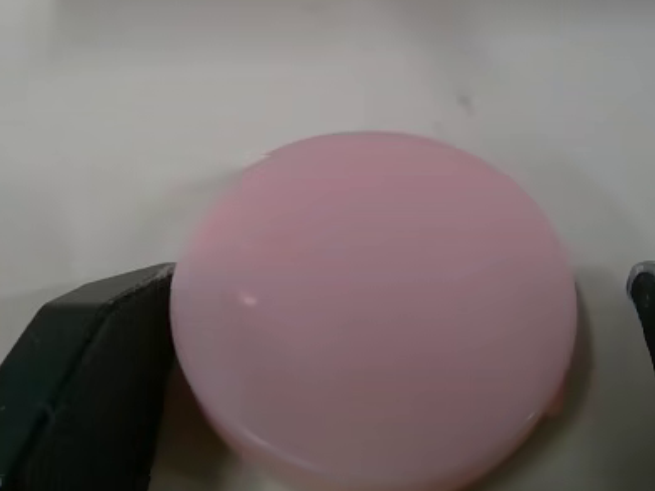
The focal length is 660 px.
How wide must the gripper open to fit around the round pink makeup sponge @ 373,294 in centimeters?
roughly 5.3 centimeters
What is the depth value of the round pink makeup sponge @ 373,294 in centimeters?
roughly 8.6 centimeters
